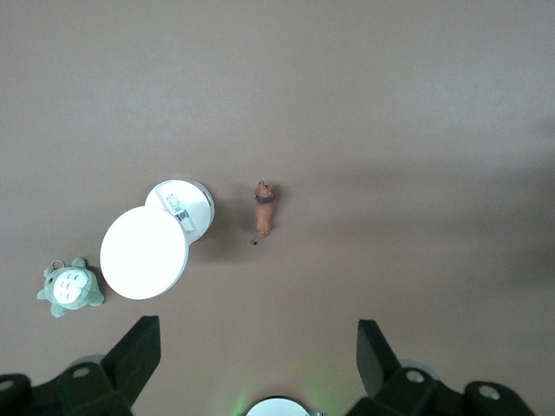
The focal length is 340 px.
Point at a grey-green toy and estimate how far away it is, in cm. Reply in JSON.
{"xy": [70, 286], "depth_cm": 59.4}
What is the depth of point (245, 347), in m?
0.690
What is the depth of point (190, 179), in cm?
60.4
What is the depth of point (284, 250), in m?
0.644
